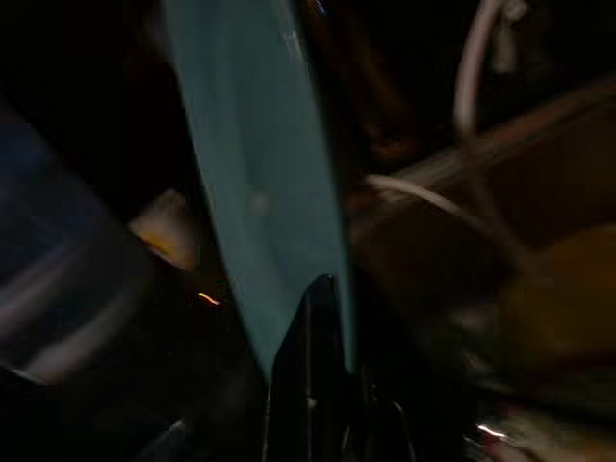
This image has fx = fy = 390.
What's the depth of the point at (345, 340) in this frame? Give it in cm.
It's roughly 7.4 centimetres from the lens.
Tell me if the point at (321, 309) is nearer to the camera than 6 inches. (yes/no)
Yes
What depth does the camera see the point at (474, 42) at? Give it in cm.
Roughly 28.6 centimetres.
